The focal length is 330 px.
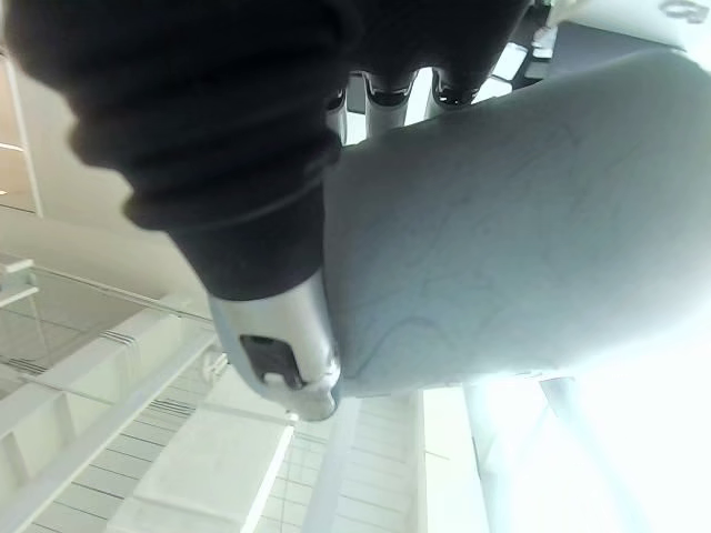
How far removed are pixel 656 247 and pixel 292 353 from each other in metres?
0.083

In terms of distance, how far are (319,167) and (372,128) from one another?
8.4 centimetres

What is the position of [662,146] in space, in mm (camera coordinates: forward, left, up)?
(73, -69, 29)

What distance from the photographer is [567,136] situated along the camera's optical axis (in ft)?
0.257

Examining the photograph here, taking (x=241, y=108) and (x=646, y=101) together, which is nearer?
(x=241, y=108)

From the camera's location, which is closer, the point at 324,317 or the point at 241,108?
the point at 241,108

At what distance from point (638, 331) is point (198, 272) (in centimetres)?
9.9

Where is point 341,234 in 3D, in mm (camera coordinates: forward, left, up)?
(88, 1, 12)

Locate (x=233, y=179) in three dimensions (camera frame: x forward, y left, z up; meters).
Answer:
(0.050, 0.017, 0.015)

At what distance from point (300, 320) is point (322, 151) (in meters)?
0.032

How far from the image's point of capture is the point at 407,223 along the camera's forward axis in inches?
3.33

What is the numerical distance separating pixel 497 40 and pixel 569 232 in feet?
0.145

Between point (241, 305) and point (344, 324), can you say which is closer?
point (241, 305)

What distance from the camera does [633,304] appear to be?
0.076m

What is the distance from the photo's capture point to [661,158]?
0.073 m

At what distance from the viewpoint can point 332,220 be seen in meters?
0.089

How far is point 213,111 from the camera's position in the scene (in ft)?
0.147

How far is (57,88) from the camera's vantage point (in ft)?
0.143

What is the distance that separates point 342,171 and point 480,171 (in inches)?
1.40

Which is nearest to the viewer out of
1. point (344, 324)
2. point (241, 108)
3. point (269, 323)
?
point (241, 108)

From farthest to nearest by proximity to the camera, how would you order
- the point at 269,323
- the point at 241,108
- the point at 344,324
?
the point at 344,324
the point at 269,323
the point at 241,108

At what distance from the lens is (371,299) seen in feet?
0.282

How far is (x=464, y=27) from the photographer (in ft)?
0.212
